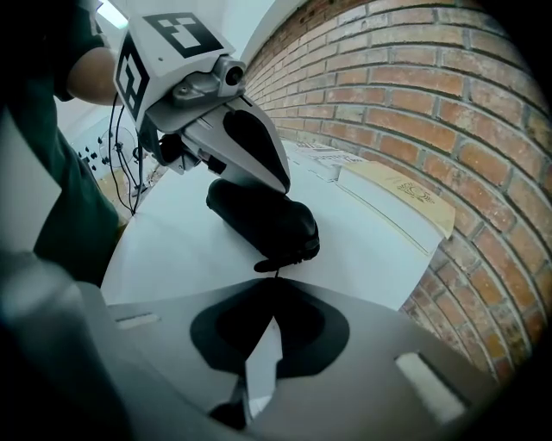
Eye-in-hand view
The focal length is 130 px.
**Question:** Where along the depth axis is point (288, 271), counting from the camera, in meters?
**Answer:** 0.13 m from the camera.

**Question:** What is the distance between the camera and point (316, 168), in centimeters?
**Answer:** Close to 30 cm.

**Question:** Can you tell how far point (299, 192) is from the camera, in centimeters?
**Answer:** Roughly 25 cm from the viewpoint.

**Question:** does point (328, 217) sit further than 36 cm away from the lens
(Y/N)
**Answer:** N.

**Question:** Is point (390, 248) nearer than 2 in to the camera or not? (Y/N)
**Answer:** N.

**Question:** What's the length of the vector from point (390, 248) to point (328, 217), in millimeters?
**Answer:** Just about 98 mm.

